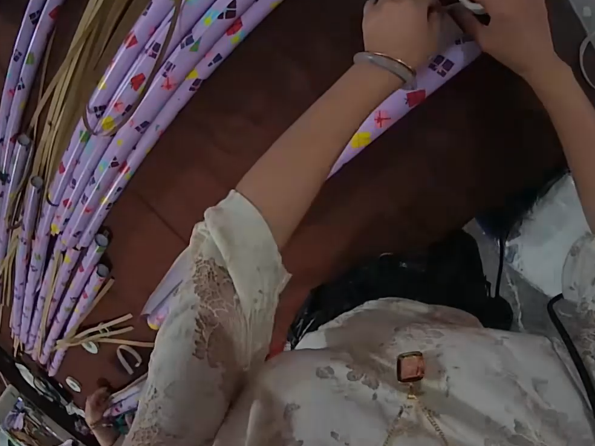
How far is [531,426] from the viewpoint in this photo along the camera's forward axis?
0.153 metres

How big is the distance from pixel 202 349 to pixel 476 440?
0.180m

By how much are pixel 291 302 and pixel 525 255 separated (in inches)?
20.45

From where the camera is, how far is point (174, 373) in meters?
0.222

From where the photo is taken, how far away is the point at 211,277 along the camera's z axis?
26.8cm

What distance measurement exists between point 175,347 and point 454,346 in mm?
191

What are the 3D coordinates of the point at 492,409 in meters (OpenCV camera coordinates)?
(0.113, 0.112, 0.177)

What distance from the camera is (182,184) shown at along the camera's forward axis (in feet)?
1.773

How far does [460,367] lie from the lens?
210mm

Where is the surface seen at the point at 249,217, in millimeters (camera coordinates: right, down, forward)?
(-37, -4, 286)

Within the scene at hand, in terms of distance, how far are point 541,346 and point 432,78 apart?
0.954 ft

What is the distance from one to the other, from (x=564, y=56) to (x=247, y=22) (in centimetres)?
38.4

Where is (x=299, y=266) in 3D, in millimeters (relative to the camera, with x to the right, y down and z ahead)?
(2, 60, 514)

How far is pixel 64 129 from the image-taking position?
51.5cm

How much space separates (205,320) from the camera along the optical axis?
245 millimetres

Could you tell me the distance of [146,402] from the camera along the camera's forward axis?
0.214 m

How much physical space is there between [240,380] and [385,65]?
0.293 m

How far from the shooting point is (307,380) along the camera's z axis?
23.8 centimetres
